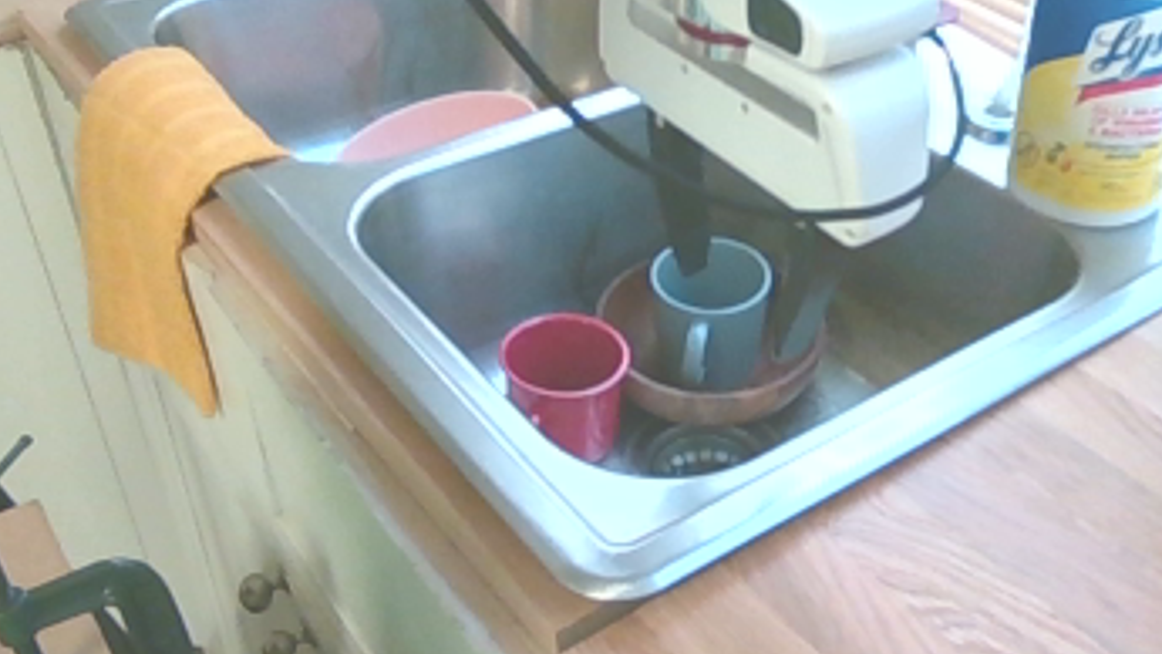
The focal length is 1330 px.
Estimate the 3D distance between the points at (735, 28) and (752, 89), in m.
0.045
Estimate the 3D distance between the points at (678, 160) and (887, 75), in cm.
16.0
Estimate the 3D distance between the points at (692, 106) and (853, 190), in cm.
11.5
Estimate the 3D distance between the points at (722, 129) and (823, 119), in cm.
7.6
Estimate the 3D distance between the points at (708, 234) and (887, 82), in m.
0.194
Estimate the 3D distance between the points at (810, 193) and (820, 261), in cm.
5.0
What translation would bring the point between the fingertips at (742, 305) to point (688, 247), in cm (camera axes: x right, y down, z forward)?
-2.7, -3.0, 1.5
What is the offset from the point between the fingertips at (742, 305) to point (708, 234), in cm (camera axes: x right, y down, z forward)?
-1.6, -3.7, 1.9
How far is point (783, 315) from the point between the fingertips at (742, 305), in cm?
5.2
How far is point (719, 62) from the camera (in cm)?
58.2
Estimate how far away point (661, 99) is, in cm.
63.0
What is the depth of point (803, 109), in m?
0.542
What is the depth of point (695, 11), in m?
0.537
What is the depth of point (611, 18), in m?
0.643
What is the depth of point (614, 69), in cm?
65.8
